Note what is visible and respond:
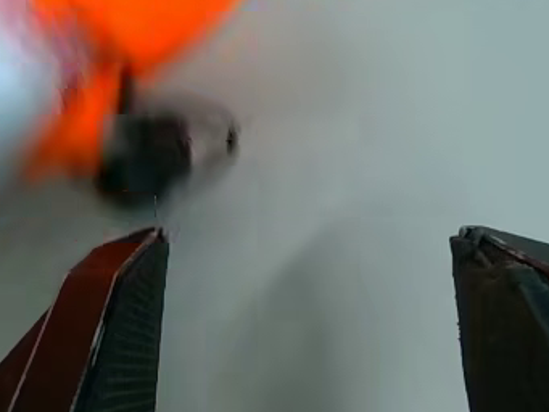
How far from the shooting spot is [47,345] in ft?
0.219

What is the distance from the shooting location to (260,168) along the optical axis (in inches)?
5.93

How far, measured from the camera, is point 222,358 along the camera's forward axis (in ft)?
0.389

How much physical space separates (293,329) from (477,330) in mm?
50

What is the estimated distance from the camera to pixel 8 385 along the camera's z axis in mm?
63

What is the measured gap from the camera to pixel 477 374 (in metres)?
0.087

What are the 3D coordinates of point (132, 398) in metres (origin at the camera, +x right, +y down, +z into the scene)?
(-0.017, 0.023, 0.075)

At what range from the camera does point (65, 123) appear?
116 millimetres

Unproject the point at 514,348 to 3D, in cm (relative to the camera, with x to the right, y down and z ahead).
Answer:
(2.8, 1.7, 7.5)

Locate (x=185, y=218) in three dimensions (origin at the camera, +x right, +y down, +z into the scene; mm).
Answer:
(-19, 2, 133)

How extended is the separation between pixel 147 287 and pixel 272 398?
0.144 feet

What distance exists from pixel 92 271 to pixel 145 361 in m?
0.014

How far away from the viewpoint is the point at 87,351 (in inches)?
2.59

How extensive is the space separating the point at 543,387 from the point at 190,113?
10.2cm

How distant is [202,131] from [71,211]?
3.9 centimetres

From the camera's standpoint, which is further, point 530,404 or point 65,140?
point 65,140

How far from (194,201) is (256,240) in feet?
0.052

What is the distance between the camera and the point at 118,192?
0.128 m

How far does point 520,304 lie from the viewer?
7.4 centimetres

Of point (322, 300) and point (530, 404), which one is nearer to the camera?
point (530, 404)

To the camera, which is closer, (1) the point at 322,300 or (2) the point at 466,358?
(2) the point at 466,358
